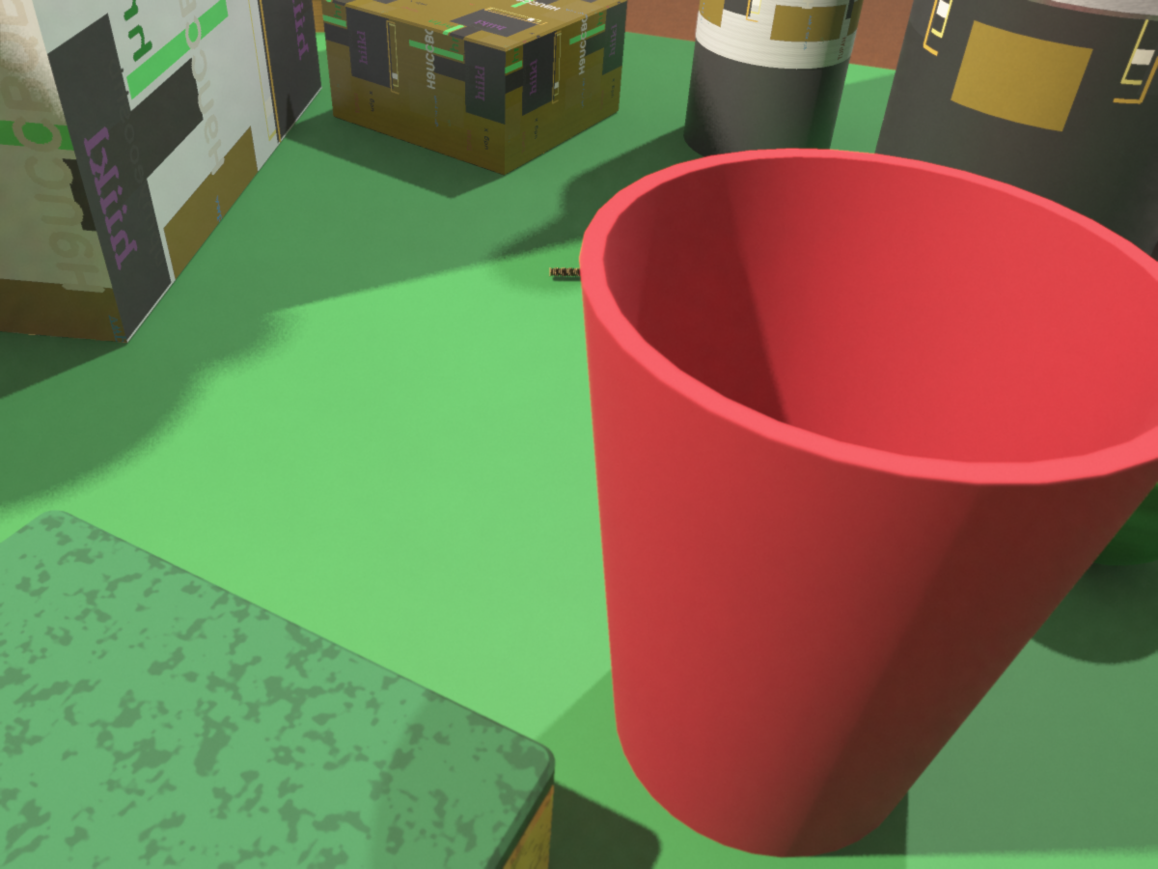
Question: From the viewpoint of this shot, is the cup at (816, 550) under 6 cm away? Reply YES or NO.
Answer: NO

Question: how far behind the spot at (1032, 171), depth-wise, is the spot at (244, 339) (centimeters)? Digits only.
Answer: 5.5

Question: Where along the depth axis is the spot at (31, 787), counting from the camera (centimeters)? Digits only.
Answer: 13.7

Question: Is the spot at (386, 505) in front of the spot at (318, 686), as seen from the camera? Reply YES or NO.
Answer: NO

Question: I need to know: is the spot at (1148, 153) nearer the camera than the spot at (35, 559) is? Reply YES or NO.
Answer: NO

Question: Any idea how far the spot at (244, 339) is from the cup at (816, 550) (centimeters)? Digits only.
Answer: 21.1

